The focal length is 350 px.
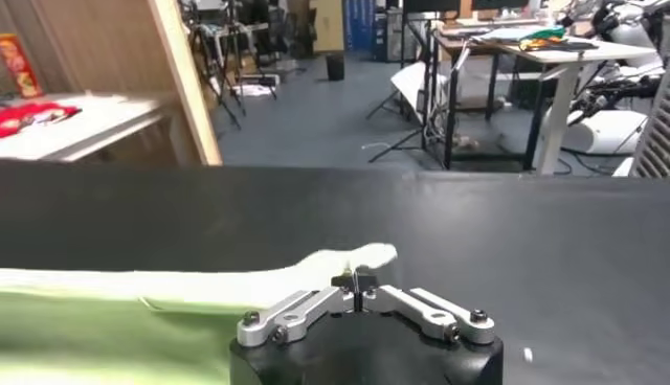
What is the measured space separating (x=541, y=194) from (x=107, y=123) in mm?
1003

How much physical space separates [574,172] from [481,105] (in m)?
1.456

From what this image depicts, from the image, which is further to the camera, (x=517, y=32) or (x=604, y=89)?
(x=517, y=32)

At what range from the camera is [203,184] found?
502 millimetres

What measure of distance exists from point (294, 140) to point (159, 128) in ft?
6.104

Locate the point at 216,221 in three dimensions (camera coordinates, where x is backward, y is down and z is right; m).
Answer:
(-0.415, 0.028, -0.145)

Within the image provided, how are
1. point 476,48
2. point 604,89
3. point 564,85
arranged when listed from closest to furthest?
point 604,89 < point 564,85 < point 476,48

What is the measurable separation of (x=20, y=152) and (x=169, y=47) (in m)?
0.425

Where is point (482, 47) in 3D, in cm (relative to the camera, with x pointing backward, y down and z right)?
(-165.0, -72.6, 70.1)

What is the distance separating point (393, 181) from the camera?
0.462m

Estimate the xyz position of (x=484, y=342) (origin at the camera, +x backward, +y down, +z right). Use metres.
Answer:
(-0.149, 0.063, 0.064)

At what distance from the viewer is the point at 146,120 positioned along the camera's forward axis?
3.360 ft

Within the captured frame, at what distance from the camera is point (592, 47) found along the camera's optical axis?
119.7 cm

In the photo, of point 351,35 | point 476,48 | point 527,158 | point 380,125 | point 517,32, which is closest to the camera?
point 517,32

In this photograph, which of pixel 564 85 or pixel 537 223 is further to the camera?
pixel 564 85

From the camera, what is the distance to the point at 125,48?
132.6 centimetres

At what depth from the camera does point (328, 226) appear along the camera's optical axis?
386 mm

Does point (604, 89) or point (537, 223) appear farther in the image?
point (604, 89)

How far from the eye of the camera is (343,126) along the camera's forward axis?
127.21 inches

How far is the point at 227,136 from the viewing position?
322.6 cm

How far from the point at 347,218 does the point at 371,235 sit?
0.142ft

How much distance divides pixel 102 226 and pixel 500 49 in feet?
5.290

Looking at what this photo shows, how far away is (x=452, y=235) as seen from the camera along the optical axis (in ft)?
1.159
